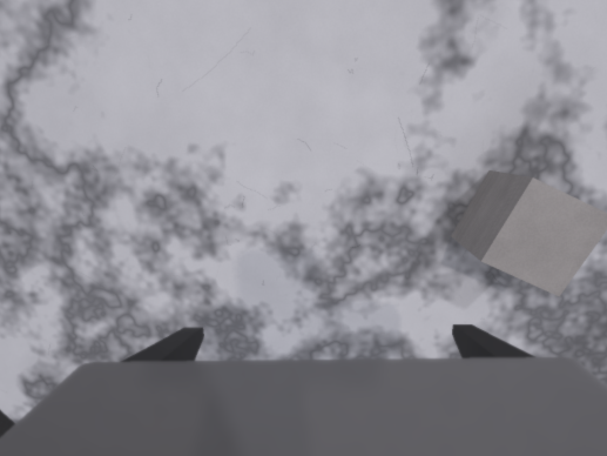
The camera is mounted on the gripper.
Identify the one closer to the camera: point <105, 209> or the block at <531, 229>.
A: the block at <531, 229>
B: point <105, 209>
A
Identify the one closer to the camera: point <22, 129> or point <568, 108>.
A: point <22, 129>
B: point <568, 108>
B
what depth is point <432, 293> at
A: 8 inches
B: 17 inches
A
How far back from the lens is point <338, 169>?
A: 7 inches
B: 2 inches
C: 1 inch
D: 4 inches
A
In this picture, how far from the camera is point <267, 87>?
A: 14 inches
B: 7 inches
B
